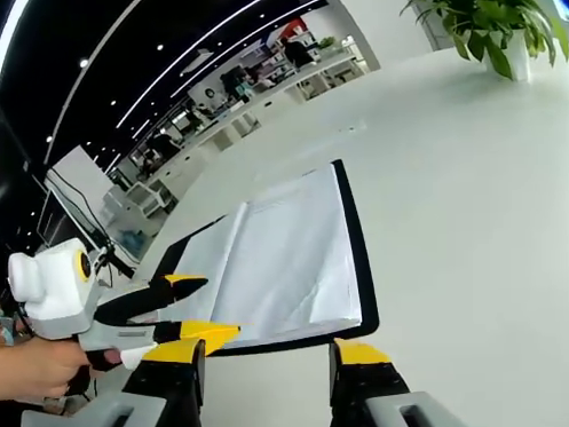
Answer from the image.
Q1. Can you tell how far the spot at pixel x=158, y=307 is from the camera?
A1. 21.0 cm.

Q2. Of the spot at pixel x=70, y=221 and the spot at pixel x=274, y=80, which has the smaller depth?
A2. The spot at pixel x=70, y=221.

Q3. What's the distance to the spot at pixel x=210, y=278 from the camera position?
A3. 35.1 cm.

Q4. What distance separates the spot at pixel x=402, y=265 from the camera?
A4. 20.6 cm.

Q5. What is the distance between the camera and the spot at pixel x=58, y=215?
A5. 47.0 cm.

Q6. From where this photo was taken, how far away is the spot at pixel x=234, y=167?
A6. 80.7 cm.

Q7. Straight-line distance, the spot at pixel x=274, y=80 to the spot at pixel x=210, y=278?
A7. 455.1 cm.

